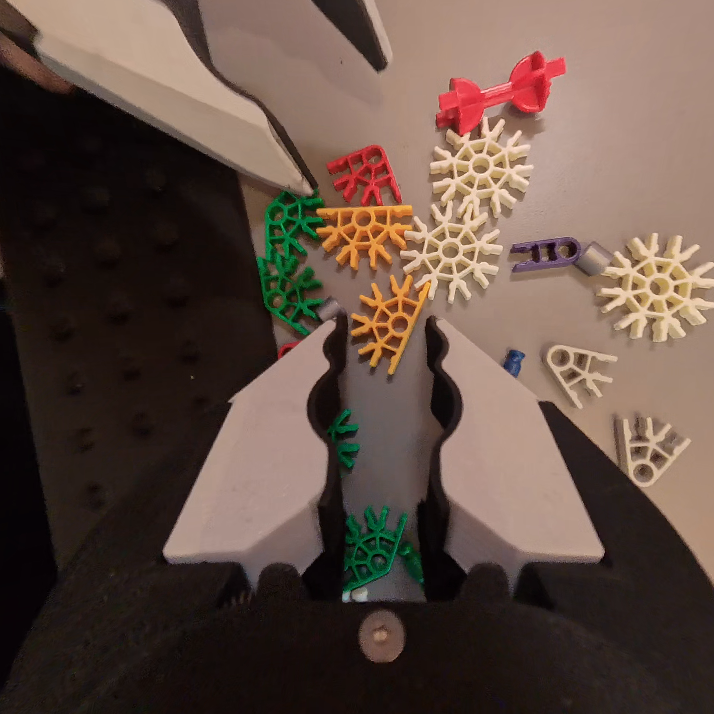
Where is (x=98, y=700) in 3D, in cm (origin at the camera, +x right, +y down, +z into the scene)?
(-2.8, 3.8, 4.6)

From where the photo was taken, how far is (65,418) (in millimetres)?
159

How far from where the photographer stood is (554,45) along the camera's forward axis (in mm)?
150

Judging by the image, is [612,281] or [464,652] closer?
[464,652]

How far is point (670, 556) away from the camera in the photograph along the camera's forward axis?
0.059 m

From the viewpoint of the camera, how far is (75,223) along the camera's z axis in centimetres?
16.4

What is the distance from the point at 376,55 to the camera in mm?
124

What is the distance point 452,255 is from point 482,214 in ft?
0.060

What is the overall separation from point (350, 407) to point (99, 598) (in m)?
0.106

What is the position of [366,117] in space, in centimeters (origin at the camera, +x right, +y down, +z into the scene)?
(0.5, -9.8, 16.4)

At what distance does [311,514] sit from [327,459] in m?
0.012

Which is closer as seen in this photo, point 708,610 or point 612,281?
point 708,610

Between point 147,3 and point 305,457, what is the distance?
0.099 m

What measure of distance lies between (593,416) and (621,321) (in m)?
0.036

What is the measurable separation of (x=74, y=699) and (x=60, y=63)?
110mm

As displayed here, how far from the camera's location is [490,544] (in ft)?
0.210

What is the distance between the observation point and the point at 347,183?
160 mm

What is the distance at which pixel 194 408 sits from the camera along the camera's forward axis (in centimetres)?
15.0

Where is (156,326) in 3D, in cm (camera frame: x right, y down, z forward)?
(-7.4, -1.1, 15.5)

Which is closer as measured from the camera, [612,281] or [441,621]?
[441,621]

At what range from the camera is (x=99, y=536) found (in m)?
0.068
